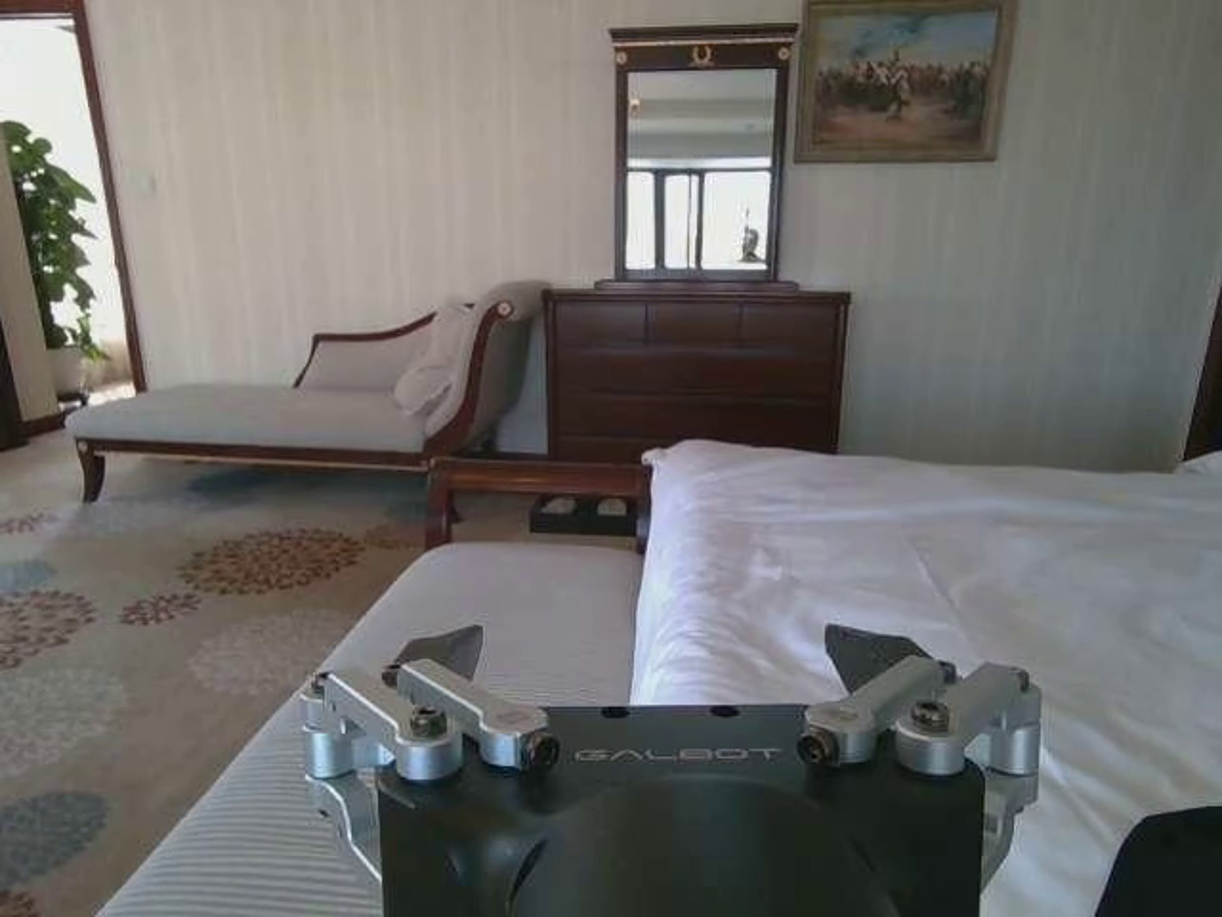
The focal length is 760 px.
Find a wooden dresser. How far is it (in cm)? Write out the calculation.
Location: (655, 363)
Edges: (548, 372), (841, 372)
Size in pixels = 841 - 548 = 293 px
Physical size: about 114.8 cm
Distance from the camera = focal length * physical size / size in pixels = 760 * 114.8 / 293 = 297.8 cm
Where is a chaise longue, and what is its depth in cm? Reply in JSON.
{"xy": [340, 419], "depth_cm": 292.9}
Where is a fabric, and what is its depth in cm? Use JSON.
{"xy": [1075, 577], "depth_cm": 91.7}
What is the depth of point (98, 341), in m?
4.497
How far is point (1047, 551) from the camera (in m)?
0.989
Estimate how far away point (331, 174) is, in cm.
338.7
